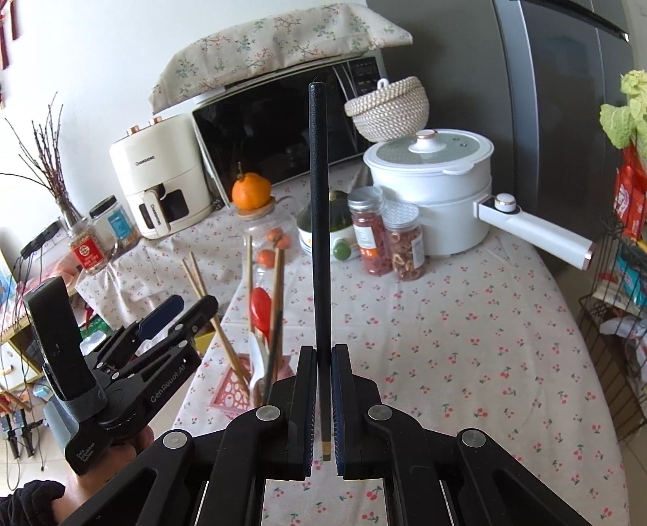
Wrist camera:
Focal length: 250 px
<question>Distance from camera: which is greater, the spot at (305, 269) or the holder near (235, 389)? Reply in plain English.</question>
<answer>Measured from the camera, the farther of the spot at (305, 269) and the holder near (235, 389) is the spot at (305, 269).</answer>
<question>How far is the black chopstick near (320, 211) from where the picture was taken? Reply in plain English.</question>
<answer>The black chopstick near (320, 211) appears at a camera distance of 9 cm.</answer>
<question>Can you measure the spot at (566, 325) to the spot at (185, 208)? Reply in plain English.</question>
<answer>A string stretched from the spot at (566, 325) to the spot at (185, 208) would measure 83 cm.</answer>
